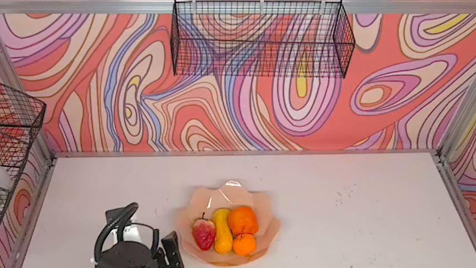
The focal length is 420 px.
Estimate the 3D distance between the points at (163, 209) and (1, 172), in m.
0.427
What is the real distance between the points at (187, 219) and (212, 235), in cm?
8.2
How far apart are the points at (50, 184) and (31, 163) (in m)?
0.095
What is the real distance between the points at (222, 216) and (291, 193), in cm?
22.2
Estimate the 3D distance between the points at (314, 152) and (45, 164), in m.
0.822
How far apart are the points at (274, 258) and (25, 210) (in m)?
0.698
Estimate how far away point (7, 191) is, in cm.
72.9
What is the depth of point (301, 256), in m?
1.019
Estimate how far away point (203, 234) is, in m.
0.990
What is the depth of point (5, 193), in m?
0.733
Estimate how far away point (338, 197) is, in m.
1.139
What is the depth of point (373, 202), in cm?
112.5
